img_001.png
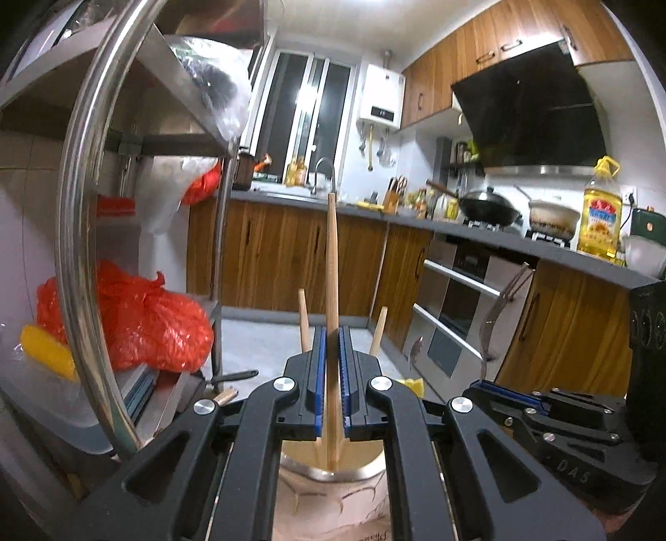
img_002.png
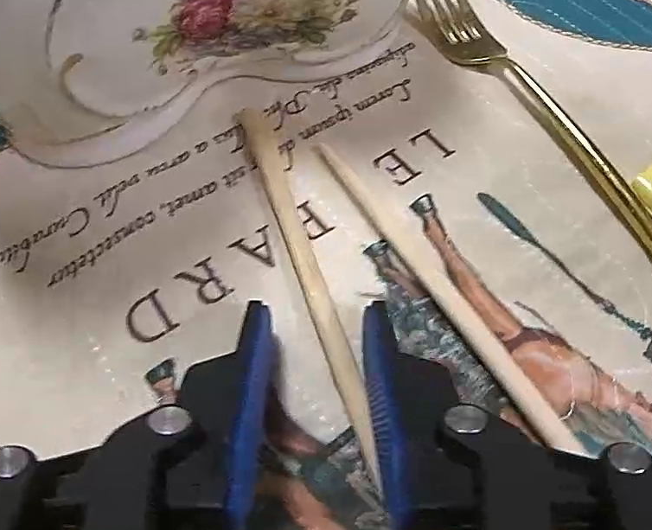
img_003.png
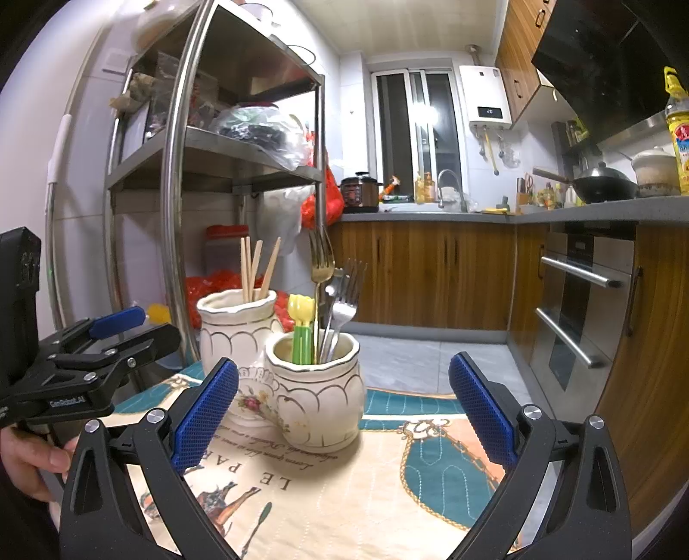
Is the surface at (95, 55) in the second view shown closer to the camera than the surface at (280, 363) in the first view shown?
Yes.
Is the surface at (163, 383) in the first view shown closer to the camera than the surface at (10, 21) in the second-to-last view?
No.
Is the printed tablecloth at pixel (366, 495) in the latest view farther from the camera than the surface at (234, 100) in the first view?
No.
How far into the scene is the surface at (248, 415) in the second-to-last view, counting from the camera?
88 millimeters.
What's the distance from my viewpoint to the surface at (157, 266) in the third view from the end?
946 millimeters.
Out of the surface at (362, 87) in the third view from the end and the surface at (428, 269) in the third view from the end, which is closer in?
The surface at (428, 269) in the third view from the end.
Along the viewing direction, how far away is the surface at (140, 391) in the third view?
541 millimeters.
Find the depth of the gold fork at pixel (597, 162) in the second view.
158 millimeters.
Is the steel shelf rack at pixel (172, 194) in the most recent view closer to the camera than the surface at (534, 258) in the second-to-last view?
No.
